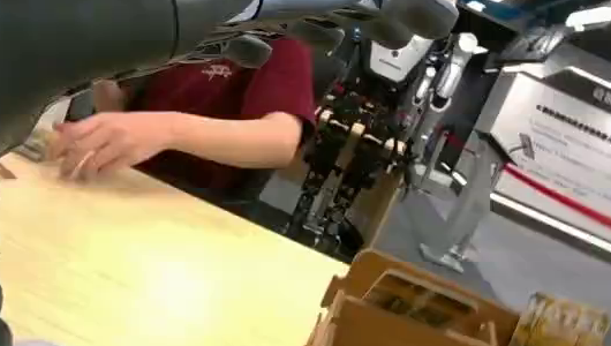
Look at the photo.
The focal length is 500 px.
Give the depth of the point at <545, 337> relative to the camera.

0.292m

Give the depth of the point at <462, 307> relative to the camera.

0.260m

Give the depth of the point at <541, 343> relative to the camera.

0.293m

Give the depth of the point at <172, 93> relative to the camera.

0.825m

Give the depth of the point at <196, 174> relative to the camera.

0.827m

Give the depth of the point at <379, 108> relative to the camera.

2.041m

